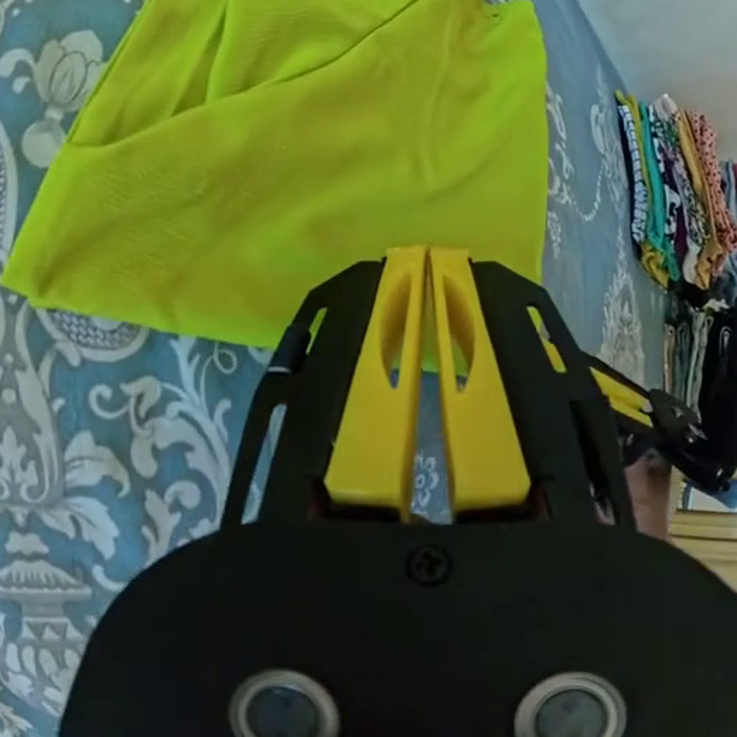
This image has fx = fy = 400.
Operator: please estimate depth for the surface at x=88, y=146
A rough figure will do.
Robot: 125 millimeters
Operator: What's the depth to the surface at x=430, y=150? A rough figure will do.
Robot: 239 millimeters
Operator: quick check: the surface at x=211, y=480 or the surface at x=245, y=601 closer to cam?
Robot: the surface at x=245, y=601
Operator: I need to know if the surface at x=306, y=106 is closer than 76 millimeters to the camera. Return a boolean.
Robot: false
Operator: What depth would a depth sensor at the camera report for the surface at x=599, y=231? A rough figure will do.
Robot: 585 millimeters
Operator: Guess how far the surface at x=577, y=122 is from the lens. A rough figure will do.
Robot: 519 millimeters
